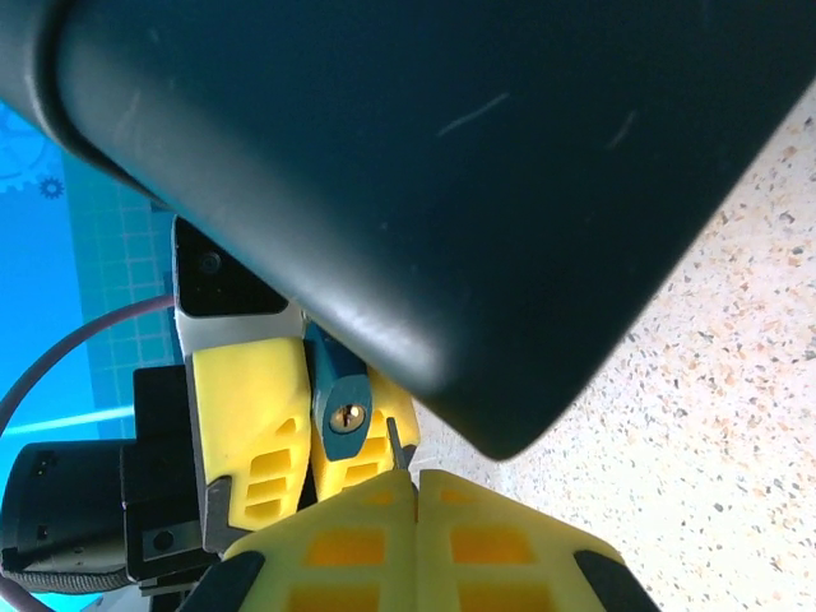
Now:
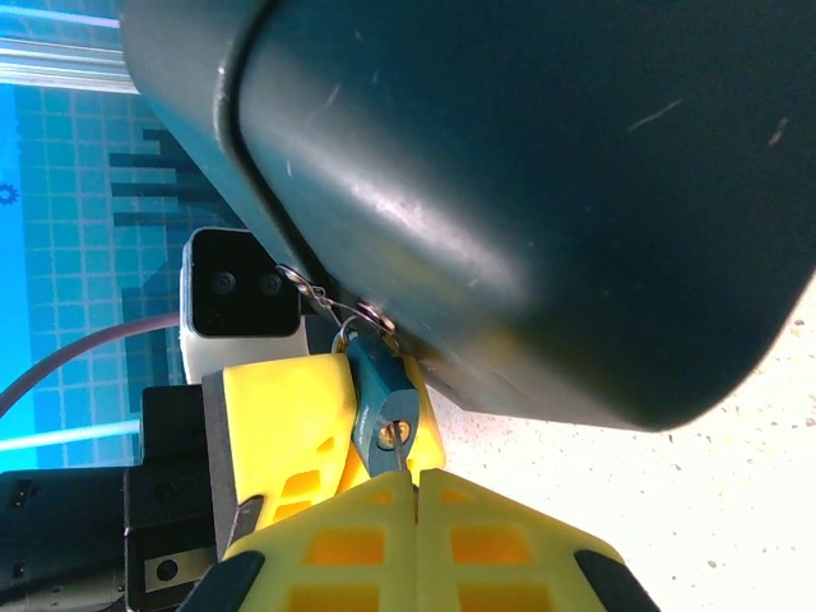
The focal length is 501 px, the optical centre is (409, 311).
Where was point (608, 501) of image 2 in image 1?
[620, 451]
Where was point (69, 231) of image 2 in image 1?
[112, 220]
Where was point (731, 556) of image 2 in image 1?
[736, 498]
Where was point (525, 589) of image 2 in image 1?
on the gripper
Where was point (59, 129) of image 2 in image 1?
hidden
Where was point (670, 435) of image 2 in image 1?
[675, 377]
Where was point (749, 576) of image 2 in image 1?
[754, 518]
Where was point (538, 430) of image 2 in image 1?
hidden
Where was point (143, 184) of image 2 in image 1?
hidden
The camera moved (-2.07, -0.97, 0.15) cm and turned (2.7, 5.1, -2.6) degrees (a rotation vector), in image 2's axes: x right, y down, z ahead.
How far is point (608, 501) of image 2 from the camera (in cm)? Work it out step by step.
Match in image 1: (620, 451)
Lens distortion: small
Without the rotation = (620, 451) rotated by (-2.7, -5.1, 2.6) degrees = (565, 480)
Shift in x = 565 - 608 = -43 px
Pixels from centre = 565 - 409 = 156 px
Depth = (focal length · move right - pixels from centre · move ahead) / shift = (501 · (-2.07) - 156 · 0.15) / (-43) = (-1037.07 - 23.4) / (-43) = -1060.47 / (-43) = 24.7 cm
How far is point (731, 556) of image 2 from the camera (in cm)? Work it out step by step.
Match in image 1: (736, 498)
Lens distortion: small
Without the rotation = (736, 498) rotated by (-2.7, -5.1, 2.6) degrees = (672, 528)
Shift in x = 672 - 731 = -59 px
Pixels from centre = 672 - 409 = 263 px
Depth = (focal length · move right - pixels from centre · move ahead) / shift = (501 · (-2.07) - 263 · 0.15) / (-59) = (-1037.07 - 39.45) / (-59) = -1076.52 / (-59) = 18.2 cm
